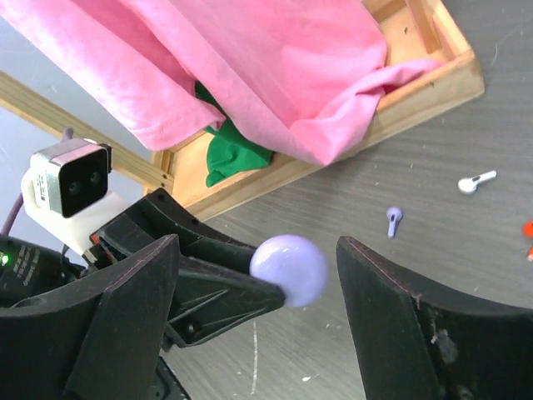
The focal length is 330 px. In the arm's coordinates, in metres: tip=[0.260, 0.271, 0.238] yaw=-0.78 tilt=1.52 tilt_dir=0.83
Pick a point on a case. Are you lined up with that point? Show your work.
Case: pixel (289, 268)
Where the gripper would land if lowered straight down: (409, 341)
Offset right in the picture: about -0.016 m
Offset up in the picture: about 0.012 m
Picture right, in the arm's axes = (cos(yaw), sin(yaw)) = (cos(-0.78), sin(-0.78)) = (0.711, -0.703)
Picture up, in the arm's axes = (-sin(yaw), cos(yaw)) = (0.703, 0.711)
Move = offset right * picture right + offset up * picture up = -0.016 * (0.711, -0.703) + 0.012 * (0.703, 0.711) = (-0.003, 0.020) m
Target = tip + move = (0.260, 0.271) + (-0.003, 0.020) = (0.257, 0.291) m
Length of the move = sqrt((-0.003)^2 + 0.020^2) = 0.02022 m
Lined up (within 0.02 m)? 0.02022 >= 0.02, so no
